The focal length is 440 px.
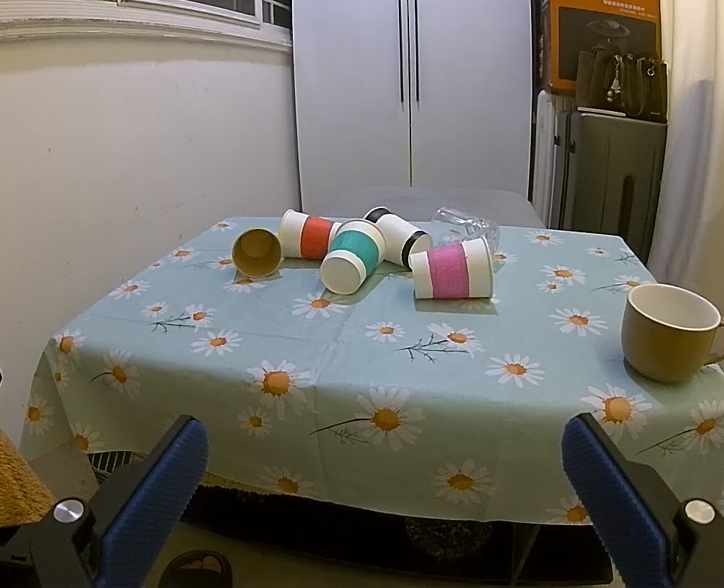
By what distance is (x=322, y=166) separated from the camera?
6.243 ft

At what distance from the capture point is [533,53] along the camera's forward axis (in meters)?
1.480

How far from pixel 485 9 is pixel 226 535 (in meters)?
1.889

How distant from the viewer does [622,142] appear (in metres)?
1.104

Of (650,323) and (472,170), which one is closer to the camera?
(650,323)

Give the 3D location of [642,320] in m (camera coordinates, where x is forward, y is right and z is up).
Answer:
(0.330, 0.246, -0.023)

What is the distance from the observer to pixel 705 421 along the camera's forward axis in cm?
29.9

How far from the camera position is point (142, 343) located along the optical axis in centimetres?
45.9

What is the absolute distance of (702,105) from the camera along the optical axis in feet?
2.761

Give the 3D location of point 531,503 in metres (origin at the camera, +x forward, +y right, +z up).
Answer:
(0.368, 0.162, -0.203)

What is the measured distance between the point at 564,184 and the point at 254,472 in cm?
130.5

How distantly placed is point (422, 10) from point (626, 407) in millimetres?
1726

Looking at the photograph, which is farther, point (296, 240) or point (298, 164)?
point (298, 164)

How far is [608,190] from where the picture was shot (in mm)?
1177

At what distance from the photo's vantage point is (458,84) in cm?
161.5

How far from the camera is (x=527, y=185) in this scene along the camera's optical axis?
1.725 meters

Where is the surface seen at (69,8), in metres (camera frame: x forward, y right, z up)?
(0.627, -0.627, 0.602)

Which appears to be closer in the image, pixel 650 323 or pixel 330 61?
pixel 650 323

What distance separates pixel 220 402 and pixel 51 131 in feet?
2.383

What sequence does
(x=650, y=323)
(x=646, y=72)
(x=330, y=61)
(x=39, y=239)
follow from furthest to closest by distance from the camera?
(x=330, y=61), (x=646, y=72), (x=39, y=239), (x=650, y=323)

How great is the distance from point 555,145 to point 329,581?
4.842 feet

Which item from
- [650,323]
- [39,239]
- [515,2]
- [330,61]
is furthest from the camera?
[330,61]

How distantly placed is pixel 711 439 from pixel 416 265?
0.372 metres
